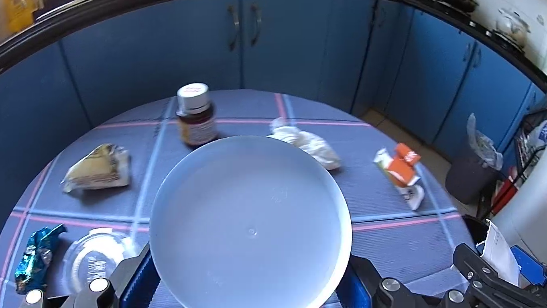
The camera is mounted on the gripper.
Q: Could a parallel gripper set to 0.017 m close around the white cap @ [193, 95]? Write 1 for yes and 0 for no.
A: 0
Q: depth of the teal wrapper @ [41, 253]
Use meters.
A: 0.172 m.
